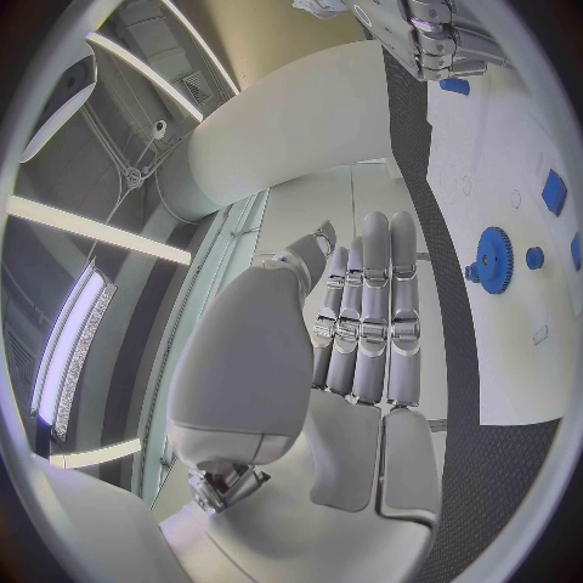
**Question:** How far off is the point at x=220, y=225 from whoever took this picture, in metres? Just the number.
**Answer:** 1.60

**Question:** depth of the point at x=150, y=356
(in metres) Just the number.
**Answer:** 0.98

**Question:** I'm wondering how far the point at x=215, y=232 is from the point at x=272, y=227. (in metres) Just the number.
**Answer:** 0.67

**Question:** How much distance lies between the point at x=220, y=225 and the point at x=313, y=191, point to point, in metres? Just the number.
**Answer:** 1.00

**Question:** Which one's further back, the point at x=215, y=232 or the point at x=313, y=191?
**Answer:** point at x=215, y=232

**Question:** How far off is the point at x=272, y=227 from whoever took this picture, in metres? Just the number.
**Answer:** 1.31

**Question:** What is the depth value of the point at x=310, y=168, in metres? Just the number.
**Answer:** 0.98

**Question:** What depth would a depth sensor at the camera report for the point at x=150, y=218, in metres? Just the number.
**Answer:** 1.20

